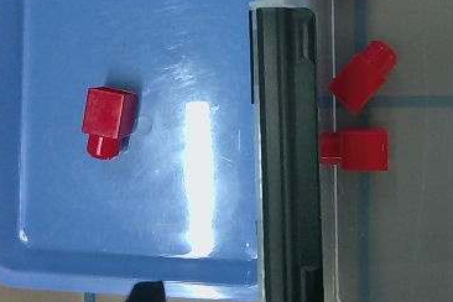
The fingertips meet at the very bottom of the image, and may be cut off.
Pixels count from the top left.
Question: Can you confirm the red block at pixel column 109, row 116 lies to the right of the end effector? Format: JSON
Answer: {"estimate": false}

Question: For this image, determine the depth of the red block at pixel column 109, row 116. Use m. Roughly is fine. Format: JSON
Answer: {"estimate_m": 0.46}

